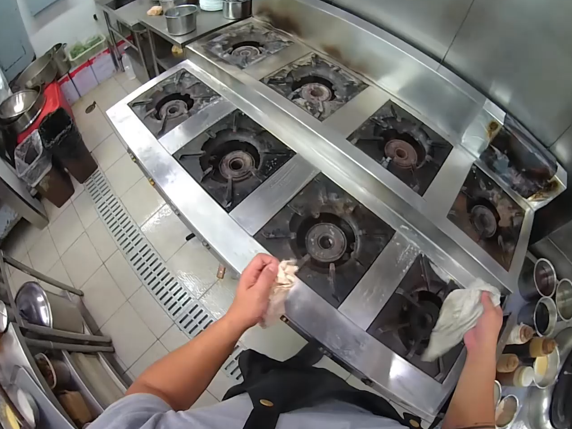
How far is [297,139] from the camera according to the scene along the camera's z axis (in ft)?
2.97

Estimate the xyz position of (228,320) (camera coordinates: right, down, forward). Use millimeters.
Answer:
(-100, 180, 440)

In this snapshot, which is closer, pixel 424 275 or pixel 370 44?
pixel 424 275

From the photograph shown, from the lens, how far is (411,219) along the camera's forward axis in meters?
0.82

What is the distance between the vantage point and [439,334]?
0.54 metres

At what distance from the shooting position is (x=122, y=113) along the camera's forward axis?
3.174ft

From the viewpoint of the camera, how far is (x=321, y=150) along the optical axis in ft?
2.88

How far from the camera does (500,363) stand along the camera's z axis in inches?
21.04

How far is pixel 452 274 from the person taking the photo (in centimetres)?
73.7

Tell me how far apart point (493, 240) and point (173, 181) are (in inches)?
41.89

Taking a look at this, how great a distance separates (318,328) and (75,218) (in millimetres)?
1928

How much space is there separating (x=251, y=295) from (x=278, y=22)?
3.995 ft

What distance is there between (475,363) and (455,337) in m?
0.09

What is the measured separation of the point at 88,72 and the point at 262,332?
2.85m

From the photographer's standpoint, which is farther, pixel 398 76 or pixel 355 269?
pixel 398 76

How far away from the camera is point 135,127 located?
92.6 cm

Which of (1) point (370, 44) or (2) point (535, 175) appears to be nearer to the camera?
(2) point (535, 175)

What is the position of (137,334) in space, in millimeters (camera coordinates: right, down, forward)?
(-889, 710, 1362)

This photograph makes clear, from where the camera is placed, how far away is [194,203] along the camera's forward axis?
0.82 metres

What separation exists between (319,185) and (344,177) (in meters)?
0.09

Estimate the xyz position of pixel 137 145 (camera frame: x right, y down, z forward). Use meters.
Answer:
(-0.550, -0.239, 0.889)
